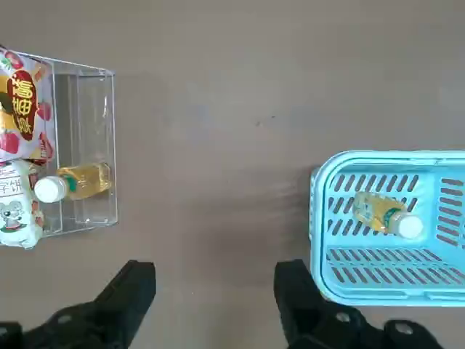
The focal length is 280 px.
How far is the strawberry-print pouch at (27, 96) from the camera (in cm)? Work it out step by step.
Actual span ≈ 16.0 cm
Opposite edges: (27, 57), (27, 158)
Span in the image = 158 − 57 = 101 px
Depth = focal length × actual span / span in the image = 280 × 16.0 / 101 = 44.4 cm
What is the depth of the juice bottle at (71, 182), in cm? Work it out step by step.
Actual span ≈ 5.8 cm
Opposite edges: (70, 167), (74, 199)
Span in the image = √((74 − 70)² + (199 − 167)²) = 32 px
Depth = focal length × actual span / span in the image = 280 × 5.8 / 32 = 50.8 cm
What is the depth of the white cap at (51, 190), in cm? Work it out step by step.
Actual span ≈ 4.1 cm
Opposite edges: (51, 176), (51, 202)
Span in the image = 202 − 176 = 26 px
Depth = focal length × actual span / span in the image = 280 × 4.1 / 26 = 44.2 cm
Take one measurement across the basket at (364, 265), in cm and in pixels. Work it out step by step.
Actual span ≈ 23.2 cm
Opposite edges: (387, 151), (387, 305)
Span in the image = 305 − 151 = 154 px
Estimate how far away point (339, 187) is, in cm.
58.2
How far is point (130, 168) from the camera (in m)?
0.59
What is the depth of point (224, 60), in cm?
55.9
